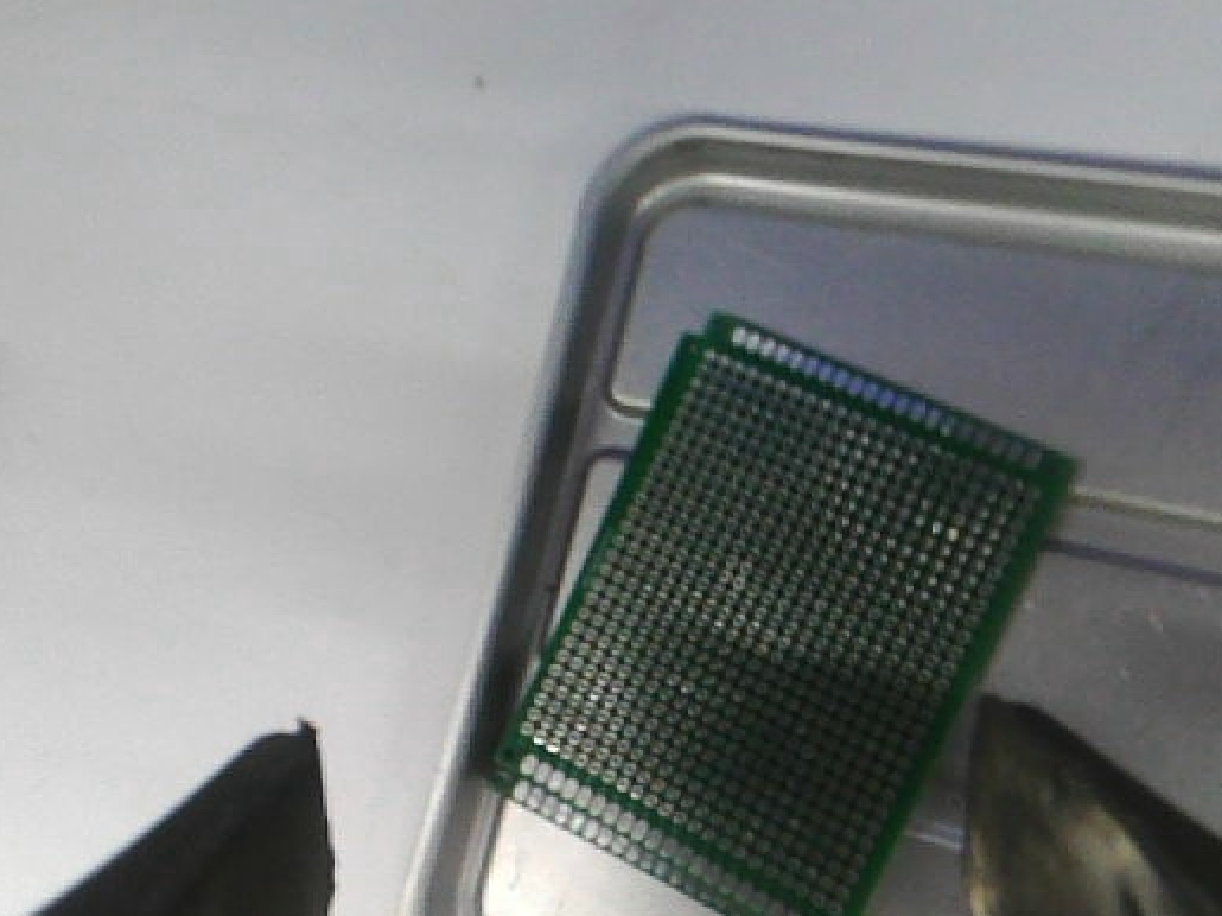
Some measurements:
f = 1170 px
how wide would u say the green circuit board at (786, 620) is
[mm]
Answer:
61 mm
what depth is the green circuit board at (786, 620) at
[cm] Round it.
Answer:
18 cm
